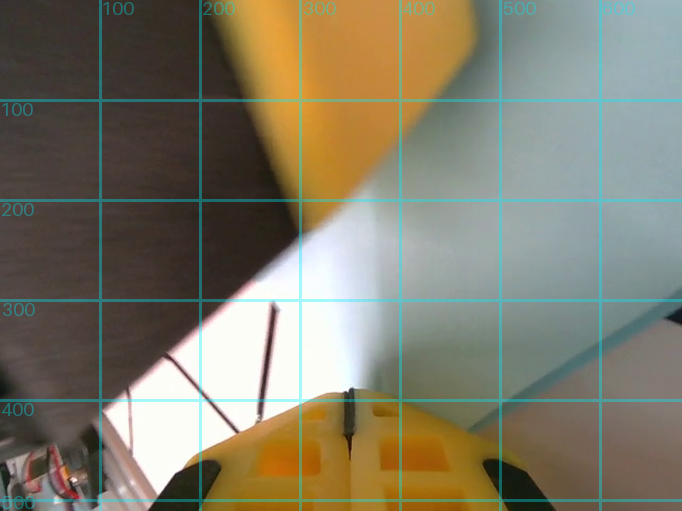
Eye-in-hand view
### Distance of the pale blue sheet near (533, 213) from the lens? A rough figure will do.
~7 centimeters

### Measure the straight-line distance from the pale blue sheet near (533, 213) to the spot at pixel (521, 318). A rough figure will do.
~2 centimeters

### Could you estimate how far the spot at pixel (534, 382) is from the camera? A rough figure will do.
~7 centimeters

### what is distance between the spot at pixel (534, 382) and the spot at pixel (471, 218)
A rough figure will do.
~3 centimeters

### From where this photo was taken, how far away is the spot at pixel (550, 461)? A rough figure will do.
~7 centimeters

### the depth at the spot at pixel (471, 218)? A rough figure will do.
~7 centimeters

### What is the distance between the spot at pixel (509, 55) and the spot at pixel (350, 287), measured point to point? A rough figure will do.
~5 centimeters

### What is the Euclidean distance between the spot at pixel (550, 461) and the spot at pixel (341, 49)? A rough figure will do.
~7 centimeters

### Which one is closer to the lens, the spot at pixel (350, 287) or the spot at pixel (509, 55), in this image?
the spot at pixel (509, 55)

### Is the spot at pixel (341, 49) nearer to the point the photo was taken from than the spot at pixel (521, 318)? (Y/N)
Y

